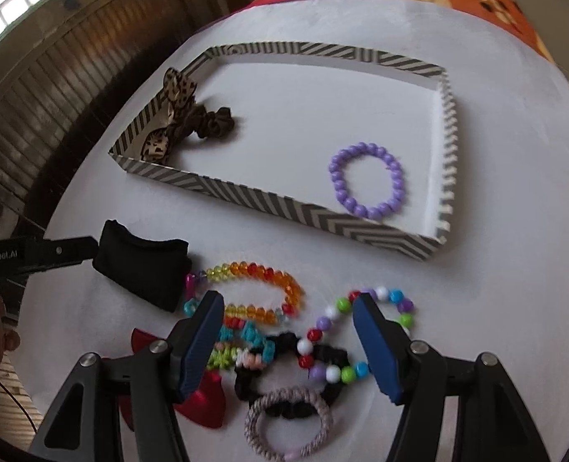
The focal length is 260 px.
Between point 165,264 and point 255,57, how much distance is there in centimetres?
30.0

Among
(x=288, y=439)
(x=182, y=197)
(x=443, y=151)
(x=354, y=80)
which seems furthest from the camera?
(x=354, y=80)

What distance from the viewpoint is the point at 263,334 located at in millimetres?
160

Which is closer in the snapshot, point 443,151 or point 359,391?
point 359,391

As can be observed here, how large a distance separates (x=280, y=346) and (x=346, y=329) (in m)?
0.04

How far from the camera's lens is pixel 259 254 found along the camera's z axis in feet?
0.61

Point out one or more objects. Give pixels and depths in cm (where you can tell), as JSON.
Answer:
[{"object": "black scrunchie", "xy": [256, 383], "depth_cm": 14.4}, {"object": "multicolour bead bracelet", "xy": [339, 345]}, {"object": "purple bead bracelet", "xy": [366, 181]}, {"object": "rainbow bracelet", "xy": [256, 275]}, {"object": "grey-pink hair tie", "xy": [289, 424]}]

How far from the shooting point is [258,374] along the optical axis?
14.5cm

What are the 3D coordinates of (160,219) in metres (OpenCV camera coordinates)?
(-0.114, -0.010, 0.215)

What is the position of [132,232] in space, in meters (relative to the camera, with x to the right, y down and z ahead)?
(-0.148, 0.001, 0.216)

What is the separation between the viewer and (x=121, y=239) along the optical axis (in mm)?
177

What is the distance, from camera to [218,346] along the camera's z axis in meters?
0.15

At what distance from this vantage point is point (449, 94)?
0.18 metres

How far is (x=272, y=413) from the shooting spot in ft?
0.42

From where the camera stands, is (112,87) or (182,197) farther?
(112,87)

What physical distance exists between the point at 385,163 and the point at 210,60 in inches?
11.96

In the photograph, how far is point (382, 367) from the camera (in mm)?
74

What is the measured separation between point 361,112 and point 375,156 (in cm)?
6.0
